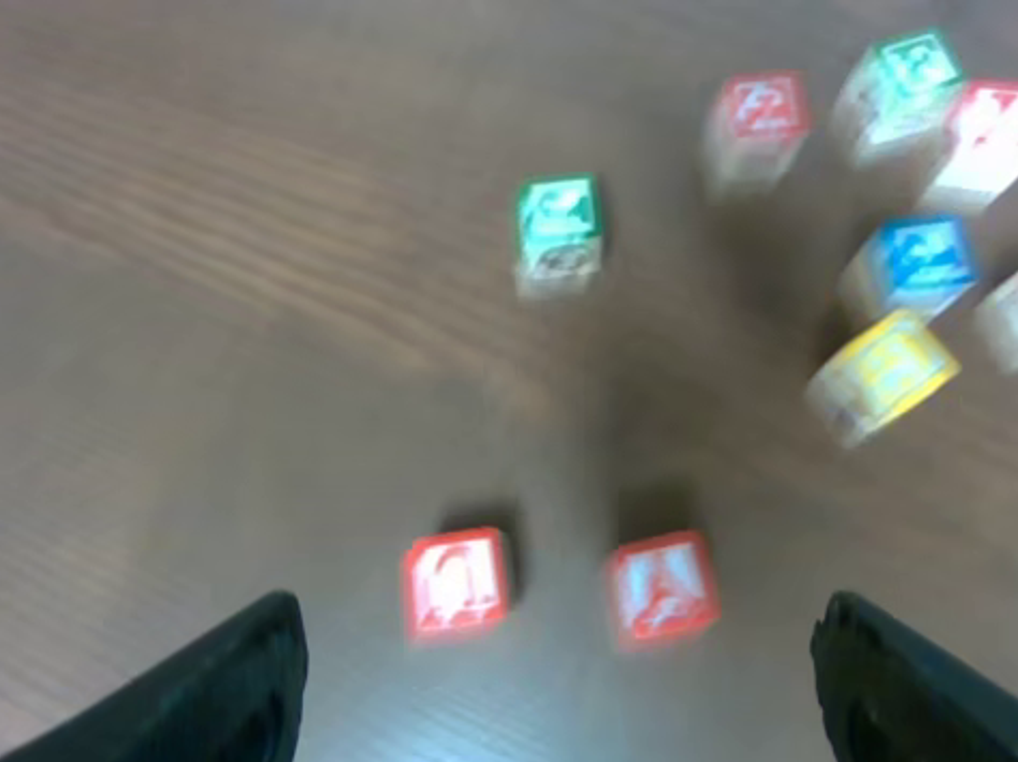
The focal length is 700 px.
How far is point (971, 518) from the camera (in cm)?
25.9
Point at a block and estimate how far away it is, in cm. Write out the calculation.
Position in the image: (662, 589)
Endpoints: (649, 540), (672, 638)
Span in the image = √((672 - 649)² + (638 - 540)²) = 101 px
Physical span ≈ 3.2 cm
Distance from the camera = focal length · physical span / span in the image = 700 · 3.2 / 101 = 22.2 cm
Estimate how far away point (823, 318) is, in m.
0.284
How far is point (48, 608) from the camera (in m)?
0.270
